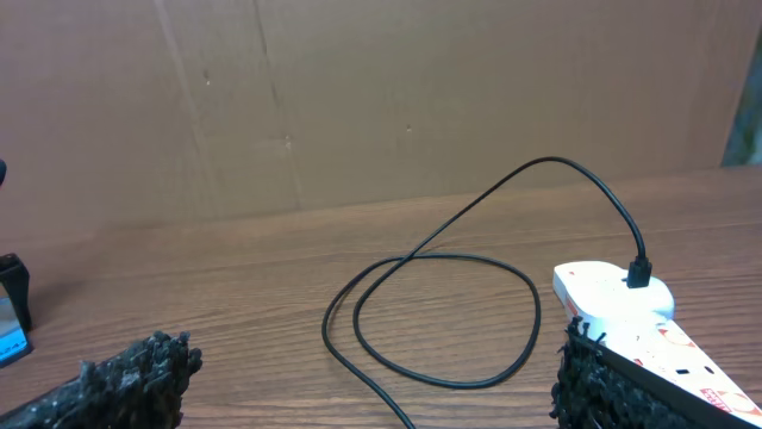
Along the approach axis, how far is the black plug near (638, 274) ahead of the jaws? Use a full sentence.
Moving straight along its axis, the tool tip reaches the level of the black plug near (638, 274) after 167 millimeters.
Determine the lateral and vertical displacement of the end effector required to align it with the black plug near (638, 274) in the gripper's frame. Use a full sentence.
The gripper should go 190 millimeters to the right and 87 millimeters down.
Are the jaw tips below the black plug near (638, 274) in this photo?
Yes.
